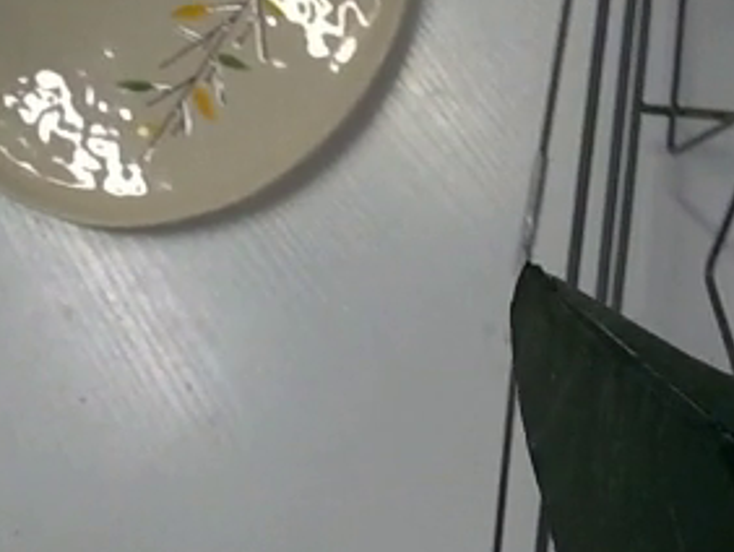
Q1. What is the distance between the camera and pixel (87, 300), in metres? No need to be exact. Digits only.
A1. 0.38

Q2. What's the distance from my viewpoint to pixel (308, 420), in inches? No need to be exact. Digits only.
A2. 14

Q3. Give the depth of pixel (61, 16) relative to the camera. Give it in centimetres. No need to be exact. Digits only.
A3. 39

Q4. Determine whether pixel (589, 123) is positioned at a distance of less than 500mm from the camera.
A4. Yes.

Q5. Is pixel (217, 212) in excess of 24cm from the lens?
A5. Yes.

